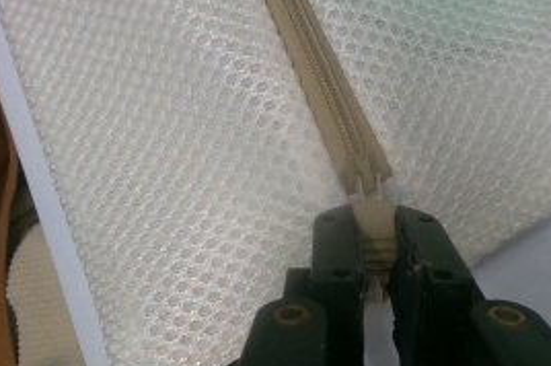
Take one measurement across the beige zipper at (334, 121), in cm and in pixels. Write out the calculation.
Physical size ≈ 1.3 cm
Edges: (319, 127), (362, 111)
Apparent size = √((362 − 319)² + (127 − 111)²) = 46 px
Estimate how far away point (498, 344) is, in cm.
6.4
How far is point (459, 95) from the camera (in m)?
0.135
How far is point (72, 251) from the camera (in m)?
0.135
